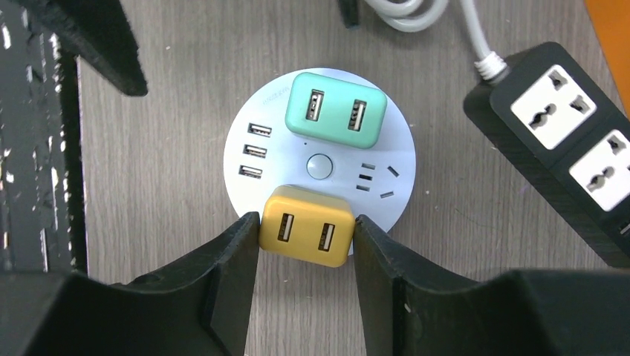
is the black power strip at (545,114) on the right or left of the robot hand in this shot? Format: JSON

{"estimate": "right"}

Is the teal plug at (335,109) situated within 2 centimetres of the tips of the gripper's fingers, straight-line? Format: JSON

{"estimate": false}

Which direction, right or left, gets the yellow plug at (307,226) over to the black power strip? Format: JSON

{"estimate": "right"}

